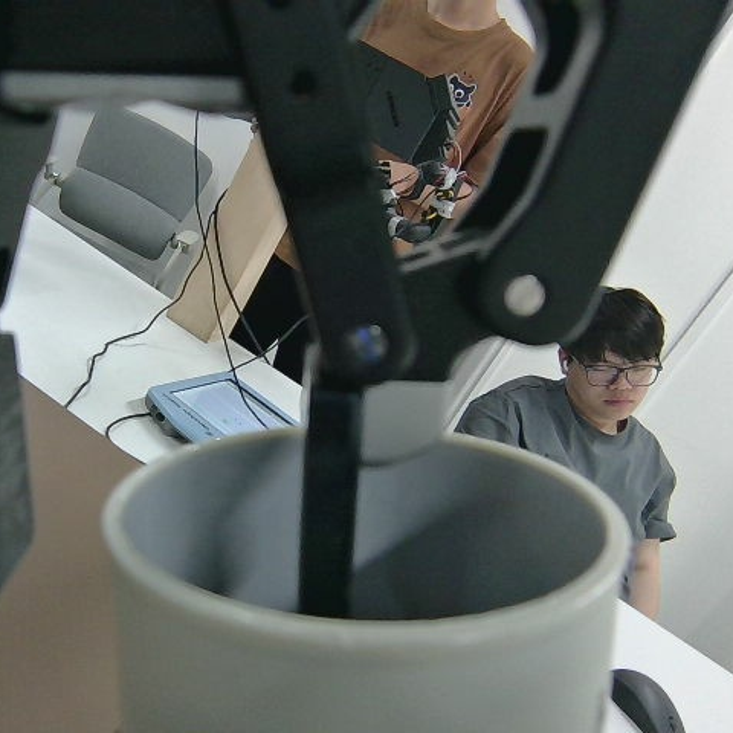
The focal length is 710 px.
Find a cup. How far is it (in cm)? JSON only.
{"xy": [252, 657], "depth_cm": 8.7}
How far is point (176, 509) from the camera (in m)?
0.137
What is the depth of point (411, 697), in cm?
8.5
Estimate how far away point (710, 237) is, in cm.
209.4
